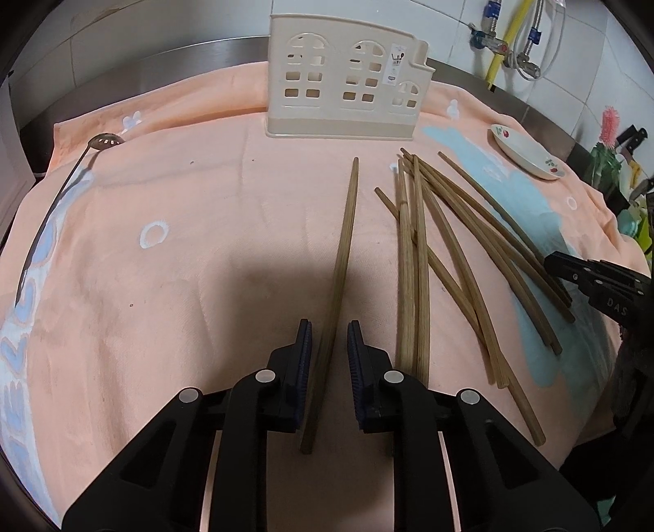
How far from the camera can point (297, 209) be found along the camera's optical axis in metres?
0.18

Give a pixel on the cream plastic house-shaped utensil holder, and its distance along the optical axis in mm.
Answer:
[343, 78], 207 mm

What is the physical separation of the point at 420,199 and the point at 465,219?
46 millimetres

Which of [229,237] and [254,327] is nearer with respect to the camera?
[254,327]

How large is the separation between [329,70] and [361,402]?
0.885ft

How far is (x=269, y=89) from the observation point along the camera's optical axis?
0.684 ft

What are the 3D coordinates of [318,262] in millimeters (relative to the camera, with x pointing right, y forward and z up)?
(-7, 154, 1)

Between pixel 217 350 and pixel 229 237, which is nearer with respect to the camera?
pixel 217 350

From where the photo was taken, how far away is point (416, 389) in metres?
0.07

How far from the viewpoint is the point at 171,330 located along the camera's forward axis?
0.11 meters

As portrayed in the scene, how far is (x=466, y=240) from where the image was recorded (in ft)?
0.61

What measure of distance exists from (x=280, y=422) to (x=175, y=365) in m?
0.08

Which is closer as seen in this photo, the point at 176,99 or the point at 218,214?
the point at 218,214

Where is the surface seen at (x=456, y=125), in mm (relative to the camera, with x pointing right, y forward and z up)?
(246, 389, 269)

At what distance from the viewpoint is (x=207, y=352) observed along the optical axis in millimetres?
111

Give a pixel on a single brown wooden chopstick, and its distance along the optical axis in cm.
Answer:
(346, 246), 16.3 cm

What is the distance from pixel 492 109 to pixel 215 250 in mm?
614

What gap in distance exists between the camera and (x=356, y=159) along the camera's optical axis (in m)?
0.23

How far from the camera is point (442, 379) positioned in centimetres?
11.8
